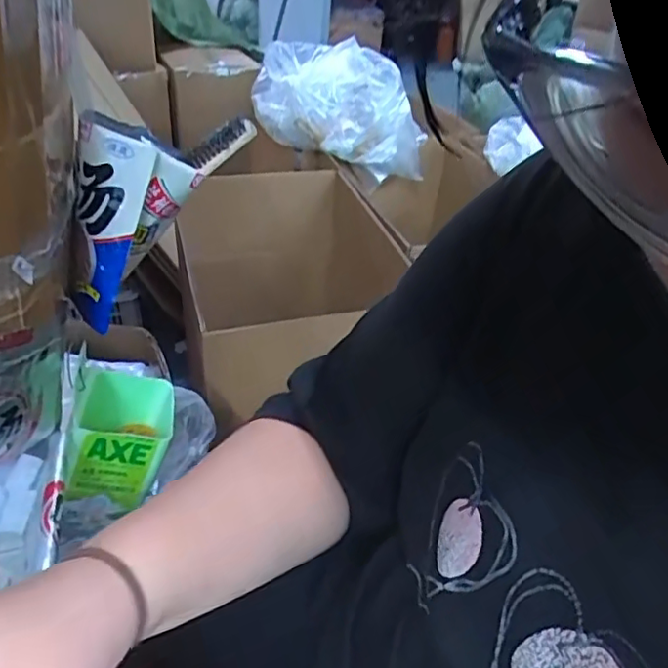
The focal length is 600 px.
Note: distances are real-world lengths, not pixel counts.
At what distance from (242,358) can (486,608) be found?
1.951 ft

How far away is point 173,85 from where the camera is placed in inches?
91.30

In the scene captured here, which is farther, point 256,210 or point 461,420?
point 256,210

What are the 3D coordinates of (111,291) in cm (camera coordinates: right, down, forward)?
(-19.4, -3.7, 52.3)

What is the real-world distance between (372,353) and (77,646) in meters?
0.214

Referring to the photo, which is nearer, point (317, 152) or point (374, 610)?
point (374, 610)

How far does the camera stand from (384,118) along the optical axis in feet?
4.684

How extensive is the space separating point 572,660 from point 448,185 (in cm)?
155.4

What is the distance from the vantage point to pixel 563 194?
28.1 cm

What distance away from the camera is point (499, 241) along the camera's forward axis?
0.296m

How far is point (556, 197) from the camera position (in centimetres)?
28.3

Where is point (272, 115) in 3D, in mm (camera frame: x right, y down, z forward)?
(-163, -584, 1599)

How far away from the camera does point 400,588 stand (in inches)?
13.37

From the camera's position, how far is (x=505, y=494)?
28.5 cm

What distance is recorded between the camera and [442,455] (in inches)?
13.00

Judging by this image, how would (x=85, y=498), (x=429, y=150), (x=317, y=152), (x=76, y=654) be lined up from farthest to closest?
(x=429, y=150) → (x=317, y=152) → (x=85, y=498) → (x=76, y=654)

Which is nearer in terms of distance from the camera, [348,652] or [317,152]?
[348,652]

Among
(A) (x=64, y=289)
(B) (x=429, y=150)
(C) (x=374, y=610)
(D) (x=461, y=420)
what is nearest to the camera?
(D) (x=461, y=420)

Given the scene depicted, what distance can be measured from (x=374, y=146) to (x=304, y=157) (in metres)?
0.175

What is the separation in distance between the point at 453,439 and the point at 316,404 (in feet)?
0.360

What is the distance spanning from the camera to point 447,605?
0.295m

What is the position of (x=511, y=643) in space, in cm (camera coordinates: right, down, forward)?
(7.9, 13.8, 26.7)

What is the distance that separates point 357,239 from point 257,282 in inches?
12.15
